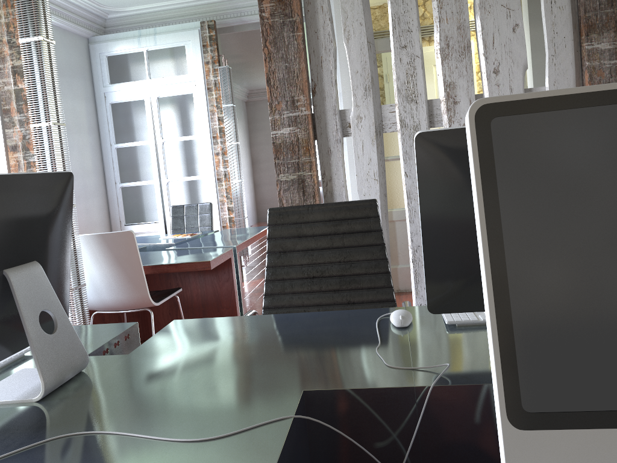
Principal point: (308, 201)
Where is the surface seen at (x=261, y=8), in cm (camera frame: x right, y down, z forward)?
(-20, -82, 225)

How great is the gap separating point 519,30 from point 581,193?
73.2 inches

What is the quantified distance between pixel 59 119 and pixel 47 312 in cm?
162

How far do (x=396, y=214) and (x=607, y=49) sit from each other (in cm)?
264

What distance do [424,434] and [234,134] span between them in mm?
4811

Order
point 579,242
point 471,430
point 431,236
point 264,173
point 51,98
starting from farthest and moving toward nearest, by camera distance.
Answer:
point 264,173, point 51,98, point 431,236, point 471,430, point 579,242

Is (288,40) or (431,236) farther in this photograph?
(288,40)

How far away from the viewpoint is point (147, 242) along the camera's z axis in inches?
180

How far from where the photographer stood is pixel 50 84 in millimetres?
2521

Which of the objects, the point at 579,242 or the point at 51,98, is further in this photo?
the point at 51,98

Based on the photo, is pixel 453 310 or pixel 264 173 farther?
pixel 264 173

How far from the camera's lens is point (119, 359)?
4.39 ft

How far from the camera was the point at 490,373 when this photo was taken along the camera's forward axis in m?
1.03

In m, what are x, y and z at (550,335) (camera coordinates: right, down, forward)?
(0.23, 0.13, 0.52)

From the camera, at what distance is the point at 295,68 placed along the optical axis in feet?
7.38

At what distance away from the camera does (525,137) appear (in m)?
0.54

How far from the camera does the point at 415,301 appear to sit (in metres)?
2.30

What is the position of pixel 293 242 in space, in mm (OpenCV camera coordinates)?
(-58, 151, 1999)

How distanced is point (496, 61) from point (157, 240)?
3.35 meters

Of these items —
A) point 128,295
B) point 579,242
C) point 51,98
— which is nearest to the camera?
point 579,242

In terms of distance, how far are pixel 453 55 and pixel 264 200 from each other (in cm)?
1030

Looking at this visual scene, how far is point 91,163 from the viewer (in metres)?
5.65

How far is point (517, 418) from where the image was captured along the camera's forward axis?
513mm
